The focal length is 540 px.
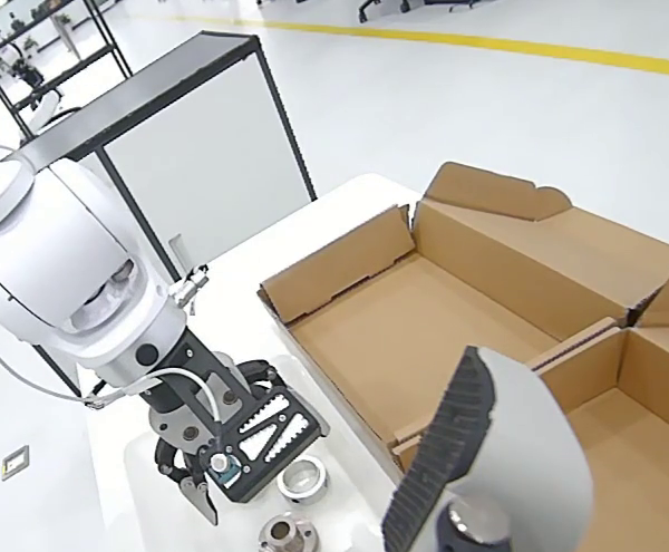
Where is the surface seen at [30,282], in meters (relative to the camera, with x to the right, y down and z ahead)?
(-0.177, 0.001, 0.283)

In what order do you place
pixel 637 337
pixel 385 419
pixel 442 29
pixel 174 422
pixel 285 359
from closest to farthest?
pixel 174 422, pixel 637 337, pixel 385 419, pixel 285 359, pixel 442 29

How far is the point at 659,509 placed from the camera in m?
0.43

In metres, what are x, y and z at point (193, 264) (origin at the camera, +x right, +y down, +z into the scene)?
(-0.319, -0.027, 1.154)

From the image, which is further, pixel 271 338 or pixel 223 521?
pixel 271 338

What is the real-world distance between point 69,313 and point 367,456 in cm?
32.2

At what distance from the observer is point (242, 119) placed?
3.625 feet

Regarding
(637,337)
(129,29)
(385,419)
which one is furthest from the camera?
(129,29)

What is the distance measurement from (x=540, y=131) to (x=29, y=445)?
2184mm

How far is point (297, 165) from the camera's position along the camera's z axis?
1207 millimetres

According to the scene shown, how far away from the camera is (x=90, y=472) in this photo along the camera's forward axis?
1.42m

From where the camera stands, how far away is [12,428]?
1697mm

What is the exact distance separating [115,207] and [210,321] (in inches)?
18.86

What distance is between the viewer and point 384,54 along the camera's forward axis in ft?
11.41

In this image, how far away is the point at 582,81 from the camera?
247.7 cm

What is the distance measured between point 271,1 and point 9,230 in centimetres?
569.7

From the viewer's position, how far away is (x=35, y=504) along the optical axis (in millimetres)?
1374

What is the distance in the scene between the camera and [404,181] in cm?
230.3

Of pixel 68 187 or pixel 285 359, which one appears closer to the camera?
pixel 68 187

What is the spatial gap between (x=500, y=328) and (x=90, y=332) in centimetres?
43.8

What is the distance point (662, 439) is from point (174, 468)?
1.288 ft

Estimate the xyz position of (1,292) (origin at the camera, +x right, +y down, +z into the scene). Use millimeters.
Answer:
(-193, 6, 277)

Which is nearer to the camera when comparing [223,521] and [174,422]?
[174,422]
